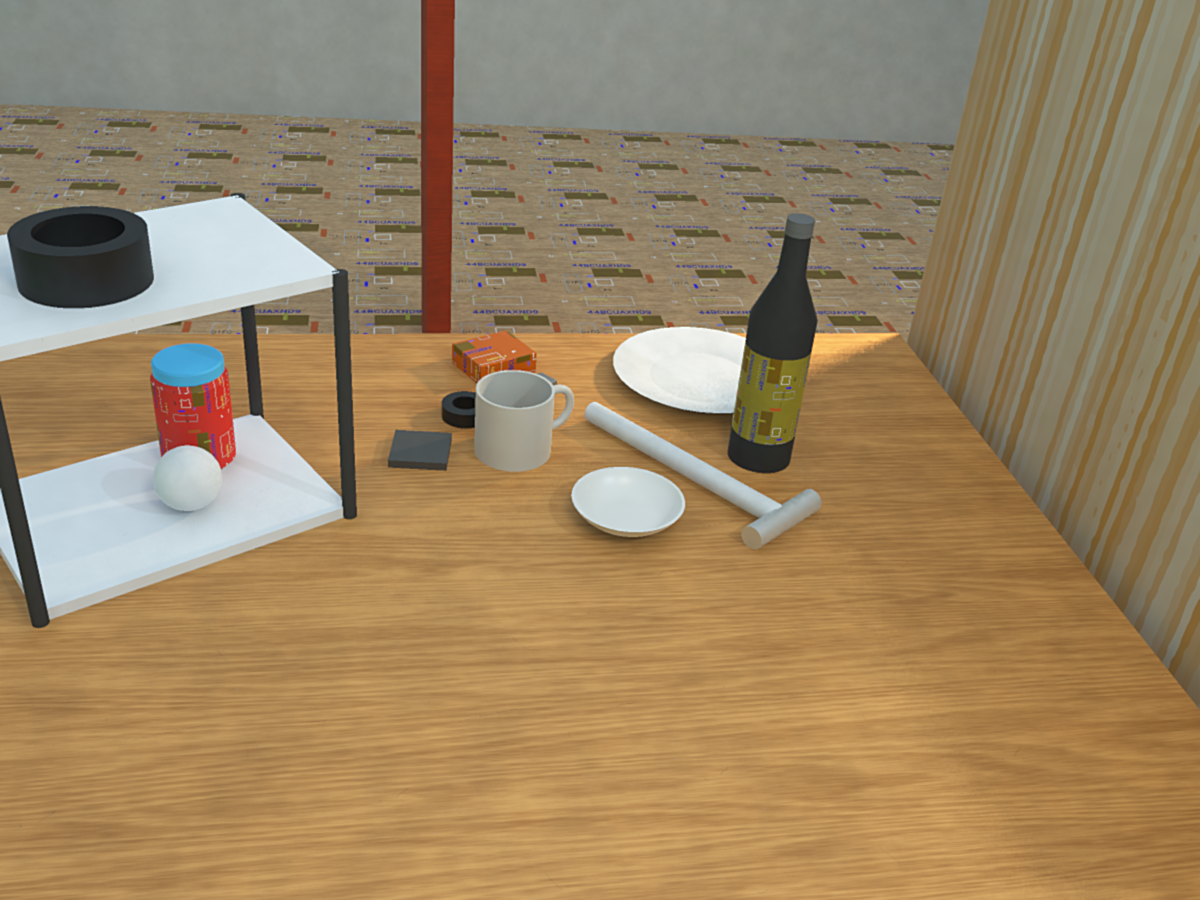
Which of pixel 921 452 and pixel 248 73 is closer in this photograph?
pixel 921 452

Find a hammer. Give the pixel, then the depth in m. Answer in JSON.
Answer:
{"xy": [712, 479], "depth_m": 1.333}

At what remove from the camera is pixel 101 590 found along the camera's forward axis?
1.105 meters

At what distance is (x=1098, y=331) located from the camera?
1288mm

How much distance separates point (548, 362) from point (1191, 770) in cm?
89.3

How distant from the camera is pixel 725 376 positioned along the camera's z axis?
1577 millimetres

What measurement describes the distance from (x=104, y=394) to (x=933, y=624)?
3.243 ft

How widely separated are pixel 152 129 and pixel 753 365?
364.8 centimetres

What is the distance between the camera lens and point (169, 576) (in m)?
1.146

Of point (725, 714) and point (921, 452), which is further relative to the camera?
point (921, 452)

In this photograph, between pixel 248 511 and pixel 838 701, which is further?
pixel 248 511

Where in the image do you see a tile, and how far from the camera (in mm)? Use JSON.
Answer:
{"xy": [420, 450], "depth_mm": 1355}

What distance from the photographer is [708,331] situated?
165.8 centimetres

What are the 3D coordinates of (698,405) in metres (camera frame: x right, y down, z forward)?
(0.124, -0.056, 1.490)

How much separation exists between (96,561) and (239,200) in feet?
1.298

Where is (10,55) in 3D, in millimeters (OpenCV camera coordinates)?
(-2158, -1444, 4335)

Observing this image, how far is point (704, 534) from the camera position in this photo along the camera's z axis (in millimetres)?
1278

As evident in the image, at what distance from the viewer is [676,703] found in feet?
3.468

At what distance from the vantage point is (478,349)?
153.2 cm
